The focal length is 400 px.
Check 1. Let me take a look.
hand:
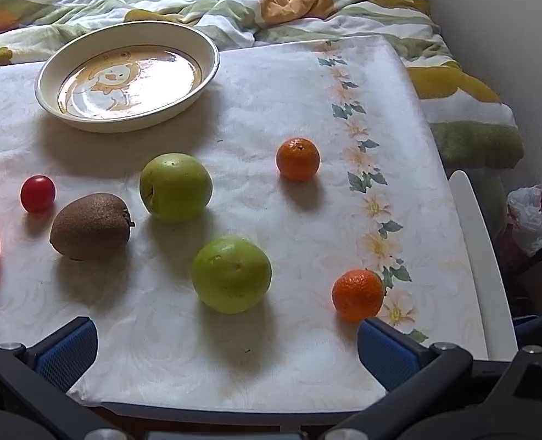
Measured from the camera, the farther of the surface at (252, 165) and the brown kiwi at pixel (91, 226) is the surface at (252, 165).
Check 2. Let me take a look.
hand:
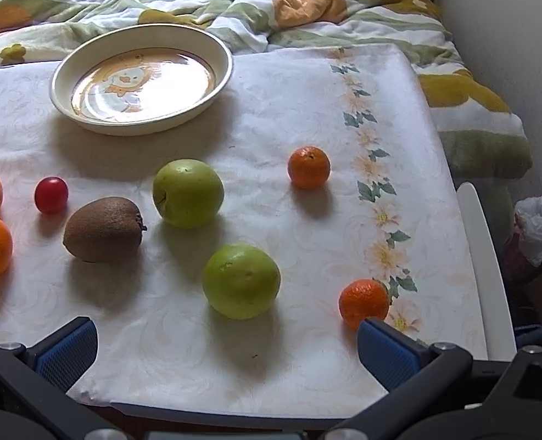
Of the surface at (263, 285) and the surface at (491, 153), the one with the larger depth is the surface at (491, 153).
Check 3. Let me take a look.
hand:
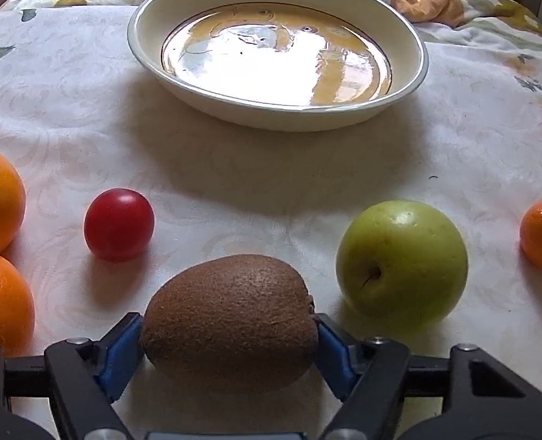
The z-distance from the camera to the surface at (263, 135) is 23 cm.
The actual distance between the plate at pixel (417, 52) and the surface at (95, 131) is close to 21 cm.
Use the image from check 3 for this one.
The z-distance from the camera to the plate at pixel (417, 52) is 24 cm.
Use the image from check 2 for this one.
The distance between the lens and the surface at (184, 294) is 29 cm.
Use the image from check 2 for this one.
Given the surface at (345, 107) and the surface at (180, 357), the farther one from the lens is the surface at (345, 107).
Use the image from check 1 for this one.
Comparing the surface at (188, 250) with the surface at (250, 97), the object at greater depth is the surface at (250, 97).
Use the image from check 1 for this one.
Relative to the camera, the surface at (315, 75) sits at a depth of 45 cm.
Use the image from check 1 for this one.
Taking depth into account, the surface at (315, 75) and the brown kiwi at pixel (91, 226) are 31 cm apart.
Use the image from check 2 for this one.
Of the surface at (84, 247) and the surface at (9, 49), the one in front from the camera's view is the surface at (84, 247).
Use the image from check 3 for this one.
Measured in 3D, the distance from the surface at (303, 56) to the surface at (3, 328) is 25 cm.
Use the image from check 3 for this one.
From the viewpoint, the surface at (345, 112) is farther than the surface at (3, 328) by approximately 8 cm.
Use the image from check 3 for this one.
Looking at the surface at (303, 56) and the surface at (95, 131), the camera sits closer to the surface at (95, 131).
